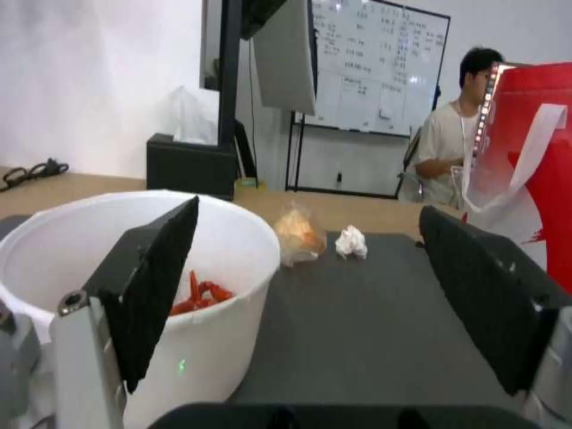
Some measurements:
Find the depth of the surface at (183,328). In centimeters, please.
About 18.8 cm.
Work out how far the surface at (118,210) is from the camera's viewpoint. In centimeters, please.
About 33.2 cm.
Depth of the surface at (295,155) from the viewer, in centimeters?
About 319.3 cm.
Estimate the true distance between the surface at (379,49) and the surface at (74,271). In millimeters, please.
About 3165 mm.
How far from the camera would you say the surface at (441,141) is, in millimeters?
About 1992 mm.
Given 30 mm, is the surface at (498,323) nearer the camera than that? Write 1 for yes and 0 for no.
0
